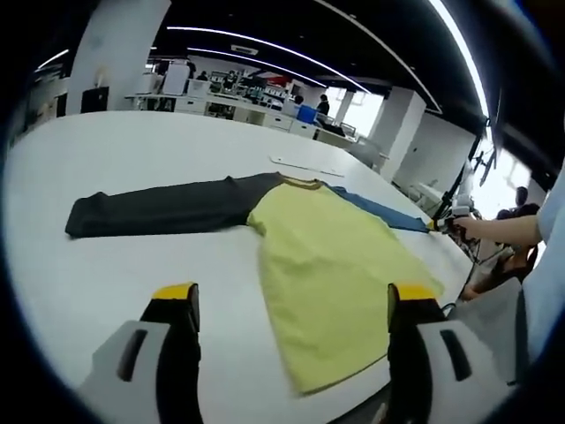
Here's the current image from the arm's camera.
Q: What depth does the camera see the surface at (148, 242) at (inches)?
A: It's roughly 7.1in from the lens.
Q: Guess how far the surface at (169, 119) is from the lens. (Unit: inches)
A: Estimated at 25.7in.
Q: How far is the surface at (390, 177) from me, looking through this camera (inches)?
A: Approximately 163.0in.
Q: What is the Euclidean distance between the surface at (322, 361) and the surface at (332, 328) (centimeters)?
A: Close to 4.4cm.
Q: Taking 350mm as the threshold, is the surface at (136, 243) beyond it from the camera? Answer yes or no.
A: No.
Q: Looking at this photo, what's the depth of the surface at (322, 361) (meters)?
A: Roughly 0.133m.
